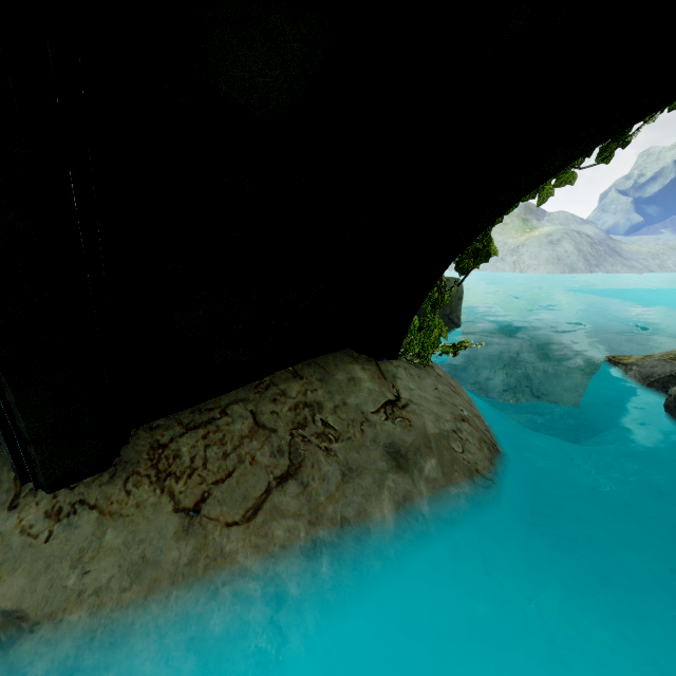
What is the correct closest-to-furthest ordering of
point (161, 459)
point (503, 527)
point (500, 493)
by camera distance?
point (161, 459)
point (503, 527)
point (500, 493)

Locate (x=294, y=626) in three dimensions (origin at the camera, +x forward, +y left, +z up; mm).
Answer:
(2377, 308, -2032)

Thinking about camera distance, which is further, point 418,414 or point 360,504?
point 418,414

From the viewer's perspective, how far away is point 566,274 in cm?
3222

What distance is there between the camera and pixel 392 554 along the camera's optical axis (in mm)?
2875

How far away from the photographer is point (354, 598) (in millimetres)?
2580

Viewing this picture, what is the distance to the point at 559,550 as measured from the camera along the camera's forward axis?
327 cm

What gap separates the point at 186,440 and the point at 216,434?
0.26m

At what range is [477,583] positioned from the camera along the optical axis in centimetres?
288

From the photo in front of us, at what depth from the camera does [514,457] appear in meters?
4.29

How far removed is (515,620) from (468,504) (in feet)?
2.96

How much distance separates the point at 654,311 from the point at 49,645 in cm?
3689

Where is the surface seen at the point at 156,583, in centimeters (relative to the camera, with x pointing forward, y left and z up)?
(240, 129, -175)

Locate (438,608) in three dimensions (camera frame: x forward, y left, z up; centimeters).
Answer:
(267, -80, -214)

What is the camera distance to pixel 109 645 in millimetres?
2141

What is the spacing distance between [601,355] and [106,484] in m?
29.5

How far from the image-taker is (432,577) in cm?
283

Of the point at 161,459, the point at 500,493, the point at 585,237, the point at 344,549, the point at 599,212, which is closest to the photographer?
the point at 344,549

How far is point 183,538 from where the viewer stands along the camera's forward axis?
263cm

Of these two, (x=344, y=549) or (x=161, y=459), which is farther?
(x=161, y=459)

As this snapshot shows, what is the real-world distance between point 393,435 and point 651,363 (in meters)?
5.61

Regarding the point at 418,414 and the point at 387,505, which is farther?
the point at 418,414

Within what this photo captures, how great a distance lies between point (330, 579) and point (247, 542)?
71 centimetres
